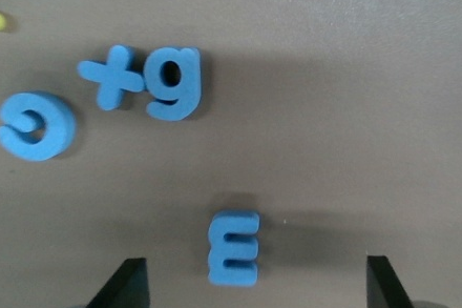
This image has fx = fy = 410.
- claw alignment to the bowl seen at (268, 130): not found
